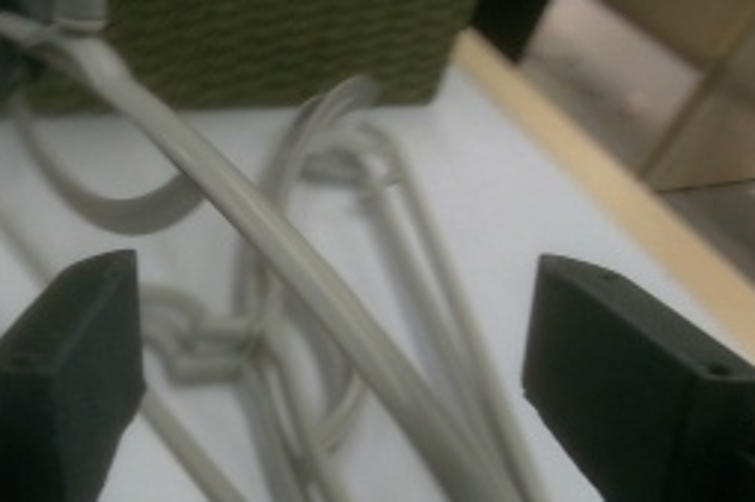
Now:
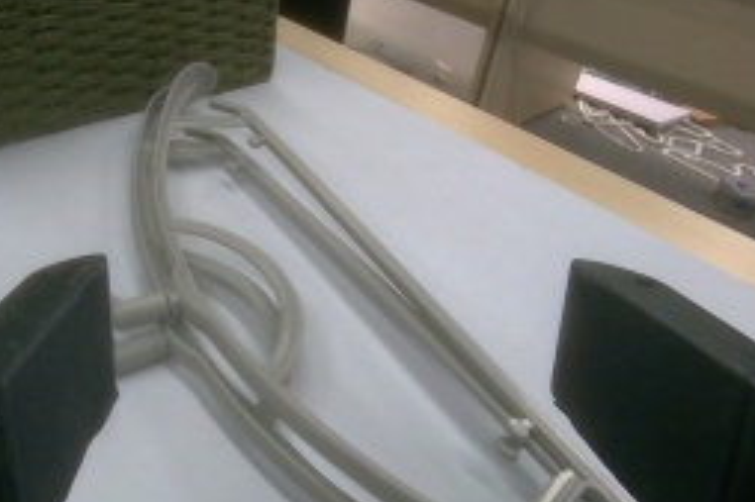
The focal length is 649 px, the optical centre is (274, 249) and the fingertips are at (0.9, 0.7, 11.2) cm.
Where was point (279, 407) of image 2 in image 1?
[316, 471]
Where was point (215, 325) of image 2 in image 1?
[286, 364]
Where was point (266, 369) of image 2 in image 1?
[318, 428]
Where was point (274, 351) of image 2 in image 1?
[334, 411]
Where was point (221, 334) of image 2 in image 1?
[290, 375]
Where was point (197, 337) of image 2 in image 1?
[268, 371]
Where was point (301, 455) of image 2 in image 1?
out of view
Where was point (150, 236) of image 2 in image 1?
[256, 250]
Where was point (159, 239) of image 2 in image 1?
[263, 256]
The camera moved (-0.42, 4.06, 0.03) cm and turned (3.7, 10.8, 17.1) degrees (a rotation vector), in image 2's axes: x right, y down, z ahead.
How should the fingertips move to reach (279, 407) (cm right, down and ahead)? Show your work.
Match in image 1: (316, 471)
Lens distortion: small
Corrected for the turn = (316, 471) rotated by (-3.7, -10.8, -17.1) degrees = (266, 513)
Disparity in y = 513 - 407 = 106 px
Pixels from centre = 513 - 249 = 264 px
Depth = (focal length * move down - pixels from centre * move ahead) / disparity = (649 * 4.06 - 264 * 0.03) / 106 = (2634.94 - 7.92) / 106 = 2627.02 / 106 = 24.8 cm
Right of the camera = (x - centre x) * depth / focal length = (279 - 274) * 24.8 / 649 = 0.2 cm
Down from the camera = (y - centre y) * depth / focal length = (407 - 249) * 24.8 / 649 = 6.0 cm
From the fingertips = (right, down, depth) - fingertips = (0.2, 6.0, 24.8) - (0.9, 0.7, 11.2) = (-0.7, 5.3, 13.6) cm
Would the fingertips close on that exact spot? no
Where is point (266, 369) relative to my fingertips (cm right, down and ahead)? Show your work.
Match in image 1: (318, 428)
Lens distortion: small
Corrected for the turn = (318, 428) rotated by (-3.7, -10.8, -17.1) degrees = (255, 470)
Disparity in y = 470 - 369 = 101 px
Pixels from centre = 470 - 249 = 221 px
Depth = (focal length * move down - pixels from centre * move ahead) / disparity = (649 * 4.06 - 221 * 0.03) / 101 = (2634.94 - 6.63) / 101 = 2628.31 / 101 = 26.0 cm
Right of the camera = (x - centre x) * depth / focal length = (266 - 274) * 26.0 / 649 = -0.3 cm
Down from the camera = (y - centre y) * depth / focal length = (369 - 249) * 26.0 / 649 = 4.8 cm
From the fingertips = (right, down, depth) - fingertips = (-0.3, 4.8, 26.0) - (0.9, 0.7, 11.2) = (-1.2, 4.1, 14.8) cm
Would the fingertips close on that exact spot? no
